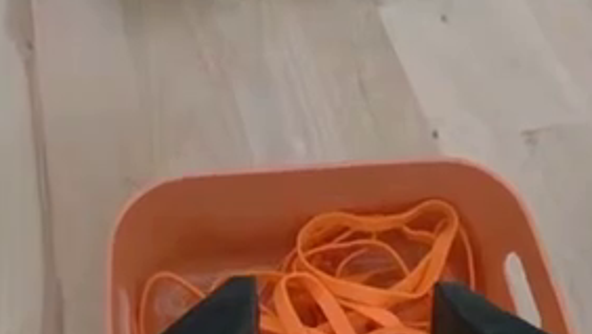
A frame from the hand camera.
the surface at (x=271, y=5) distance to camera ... 38.4 cm.
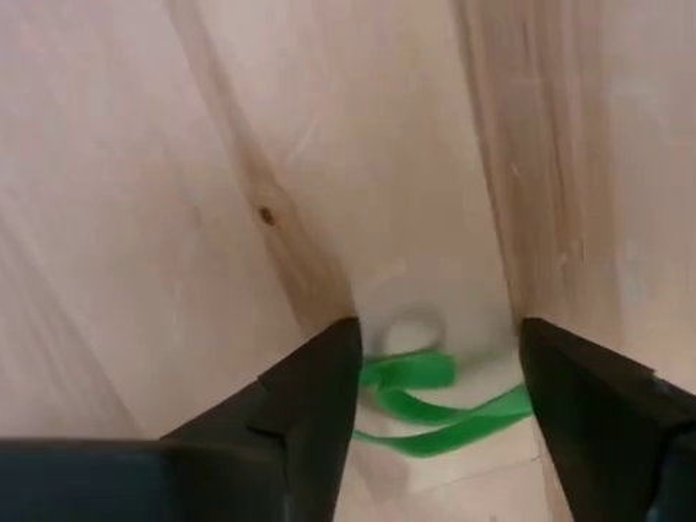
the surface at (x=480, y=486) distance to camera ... 12.1 cm.
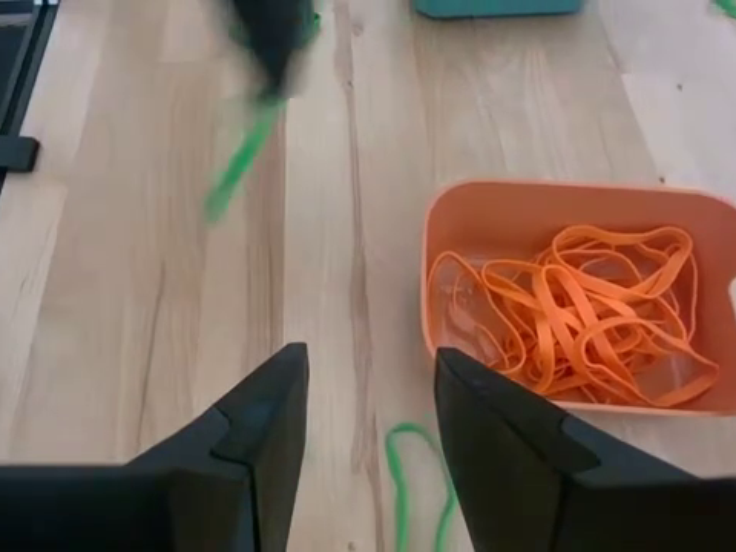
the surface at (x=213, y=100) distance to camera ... 33.7 cm.
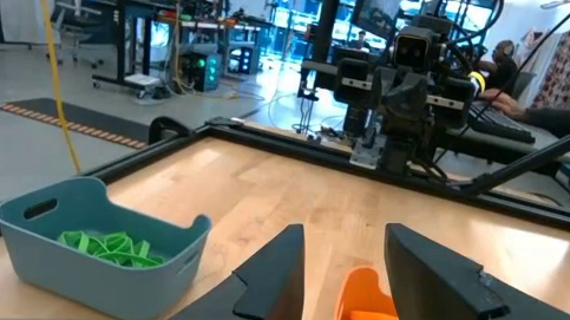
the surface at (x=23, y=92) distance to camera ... 352.2 cm.
